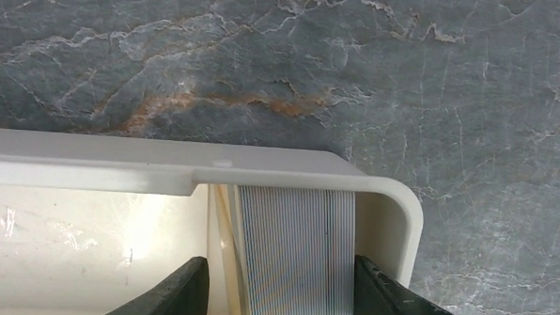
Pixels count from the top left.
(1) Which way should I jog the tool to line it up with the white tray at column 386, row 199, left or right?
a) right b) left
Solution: a
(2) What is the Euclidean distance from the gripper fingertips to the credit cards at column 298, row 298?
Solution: 17 millimetres
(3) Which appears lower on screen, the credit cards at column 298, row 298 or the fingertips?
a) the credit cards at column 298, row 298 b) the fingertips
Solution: a
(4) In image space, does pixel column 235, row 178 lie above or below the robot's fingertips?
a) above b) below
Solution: a
